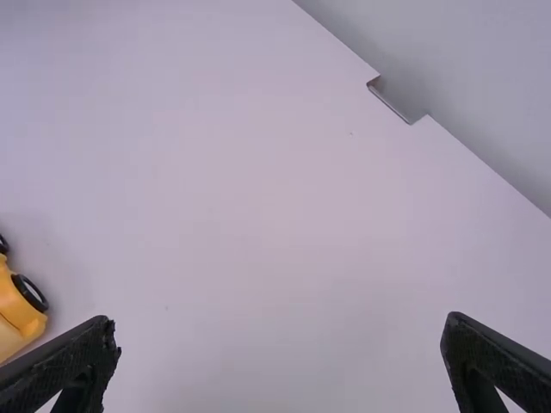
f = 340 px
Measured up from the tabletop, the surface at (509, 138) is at 2 centimetres.
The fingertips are 13 centimetres off the tabletop.
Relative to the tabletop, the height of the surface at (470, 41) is 6 centimetres.
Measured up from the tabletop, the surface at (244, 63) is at 0 centimetres.
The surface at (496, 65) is 6 centimetres above the tabletop.
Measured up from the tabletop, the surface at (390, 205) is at 0 centimetres.
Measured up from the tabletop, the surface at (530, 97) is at 6 centimetres.
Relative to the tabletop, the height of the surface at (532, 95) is 6 centimetres.
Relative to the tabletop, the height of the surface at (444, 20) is 7 centimetres.
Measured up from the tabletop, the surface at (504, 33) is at 8 centimetres.
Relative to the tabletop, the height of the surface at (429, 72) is 2 centimetres.
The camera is 23 centimetres above the tabletop.
